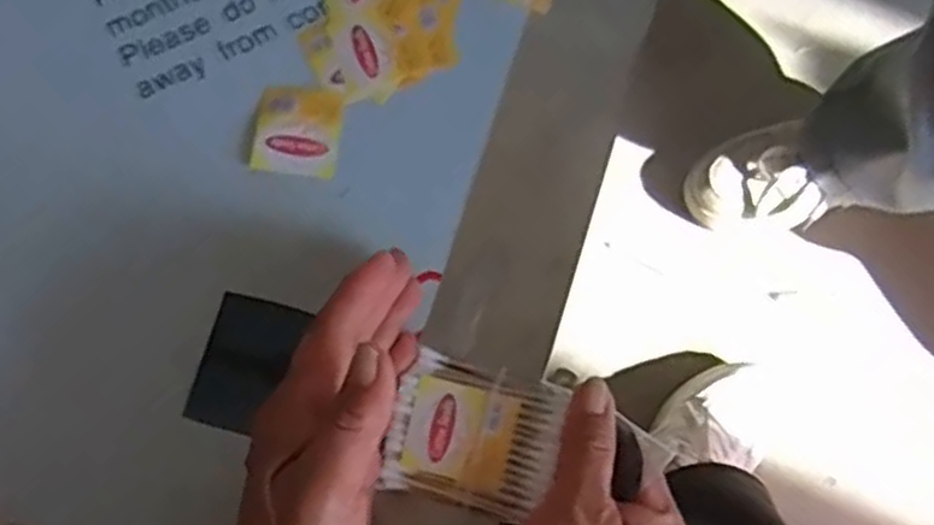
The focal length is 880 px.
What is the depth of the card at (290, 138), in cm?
41.4
